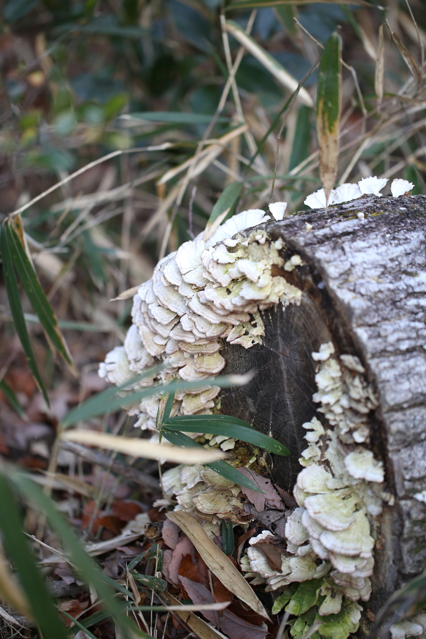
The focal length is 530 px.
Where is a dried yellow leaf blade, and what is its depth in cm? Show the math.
Position in the image: (329, 111)
Endpoints: (325, 199), (332, 33)
Apparent size = √((332 − 325)² + (199 − 33)²) = 166 px
True size ≈ 13.8 cm
Distance from the camera = focal length × true size ÷ apparent size = 530 × 13.8 ÷ 166 = 44.1 cm
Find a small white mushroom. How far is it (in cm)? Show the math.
Position in the image: (365, 466)
Endpoints: (345, 457), (384, 476)
Apparent size = √((384 − 345)² + (476 − 457)²) = 43 px
True size ≈ 2.7 cm
Distance from the camera = focal length × true size ÷ apparent size = 530 × 2.7 ÷ 43 = 33.3 cm
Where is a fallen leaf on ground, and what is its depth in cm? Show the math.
Position in the image: (218, 561)
Endpoints: (175, 512), (268, 618)
Apparent size = √((268 − 175)² + (618 − 512)²) = 141 px
True size ≈ 10.4 cm
Distance from the camera = focal length × true size ÷ apparent size = 530 × 10.4 ÷ 141 = 39.1 cm
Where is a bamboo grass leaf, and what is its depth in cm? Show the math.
Position in the image: (122, 401)
Endpoints: (64, 417), (250, 374)
Apparent size = √((250 − 64)² + (417 − 374)²) = 191 px
True size ≈ 10.4 cm
Distance from the camera = focal length × true size ÷ apparent size = 530 × 10.4 ÷ 191 = 28.9 cm
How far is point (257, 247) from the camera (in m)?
0.381
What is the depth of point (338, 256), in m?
0.350
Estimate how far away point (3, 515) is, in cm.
25.6
